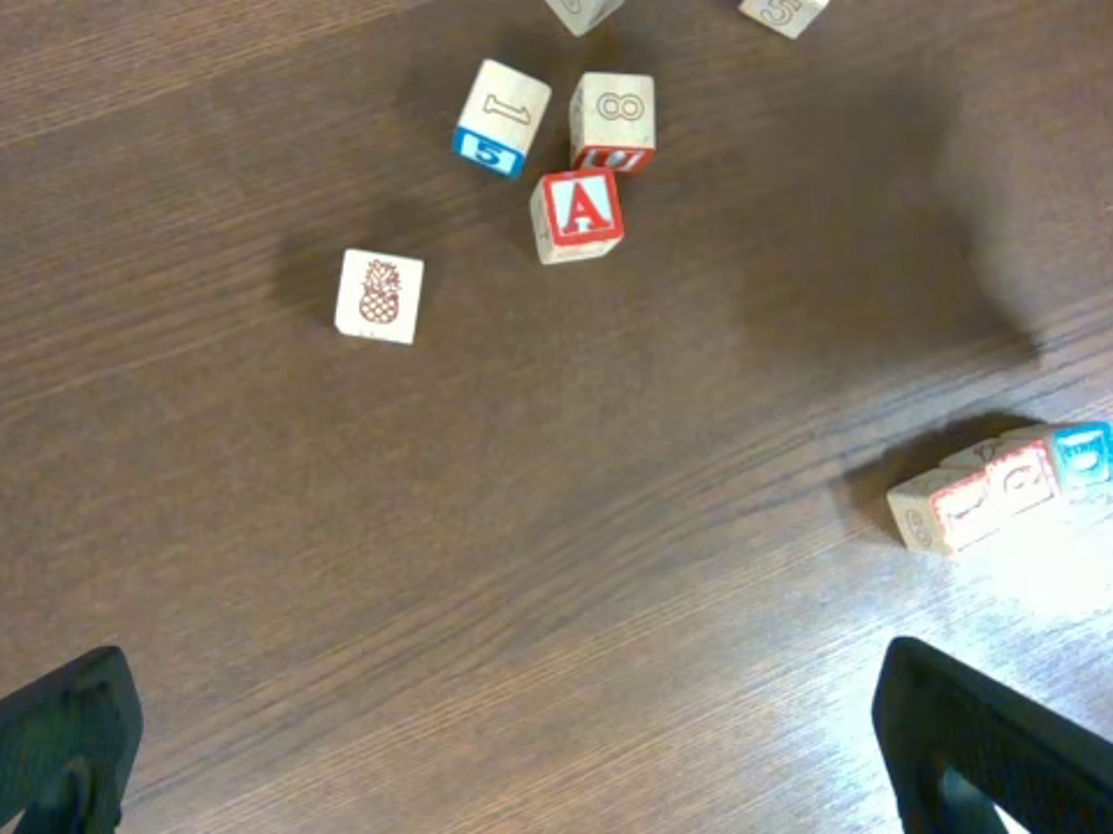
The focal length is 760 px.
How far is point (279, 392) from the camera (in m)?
0.314
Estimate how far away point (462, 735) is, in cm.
31.8
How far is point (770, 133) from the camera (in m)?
0.349
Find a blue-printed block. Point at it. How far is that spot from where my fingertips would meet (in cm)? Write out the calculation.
Where the fingertips would meet: pixel (505, 684), depth: about 9.5 cm
Blue-printed block: pixel (476, 147), depth: about 31.0 cm
Ahead = object depth - fingertip depth = 31.0 - 9.5 = 21.5 cm
Right of the fingertips: about -1.4 cm
Down from the fingertips: about -14.6 cm
Total distance = sqrt(ahead^2 + right^2 + down^2) = sqrt(21.5^2 + (-1.4)^2 + (-14.6)^2) = 26.0 cm
